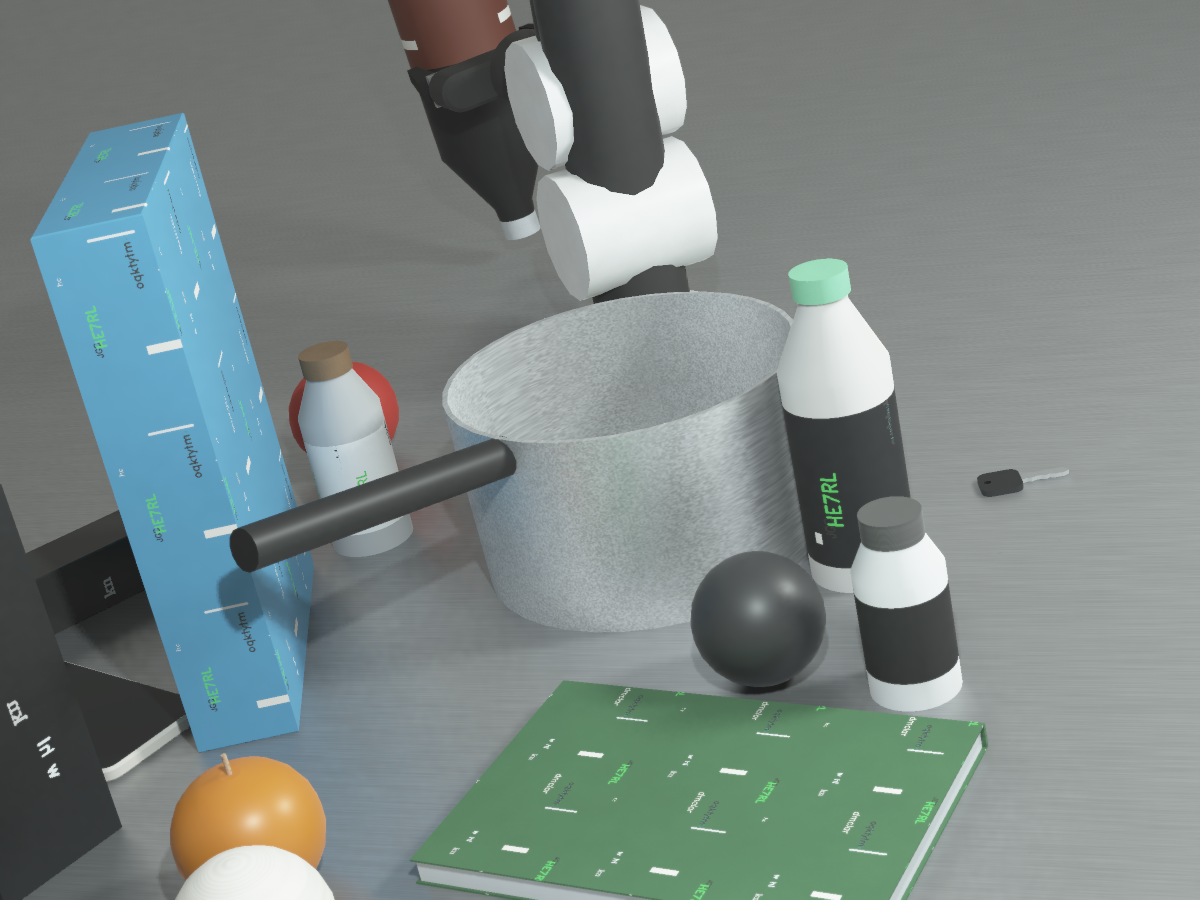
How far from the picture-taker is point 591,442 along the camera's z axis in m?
1.034

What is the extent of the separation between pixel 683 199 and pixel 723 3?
110.7 cm

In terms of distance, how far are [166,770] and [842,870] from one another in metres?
0.384

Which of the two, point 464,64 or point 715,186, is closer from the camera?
point 464,64

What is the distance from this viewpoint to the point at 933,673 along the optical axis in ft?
3.131

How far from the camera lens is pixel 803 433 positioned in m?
1.044

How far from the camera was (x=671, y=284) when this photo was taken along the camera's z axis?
4.469 ft

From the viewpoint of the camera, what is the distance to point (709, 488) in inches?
41.50

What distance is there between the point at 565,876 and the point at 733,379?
41.2 centimetres

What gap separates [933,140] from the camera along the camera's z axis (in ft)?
5.745

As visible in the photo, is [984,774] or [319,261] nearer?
[984,774]

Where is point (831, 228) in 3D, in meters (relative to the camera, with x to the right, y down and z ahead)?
(0.182, -0.174, 1.598)

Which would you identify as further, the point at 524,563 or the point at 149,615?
the point at 149,615

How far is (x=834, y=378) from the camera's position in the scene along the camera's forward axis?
102.3cm

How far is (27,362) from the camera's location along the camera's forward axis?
168.6 cm

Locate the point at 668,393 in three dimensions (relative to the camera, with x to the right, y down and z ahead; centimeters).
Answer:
(4.1, -3.4, 123.1)

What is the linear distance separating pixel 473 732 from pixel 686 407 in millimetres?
293
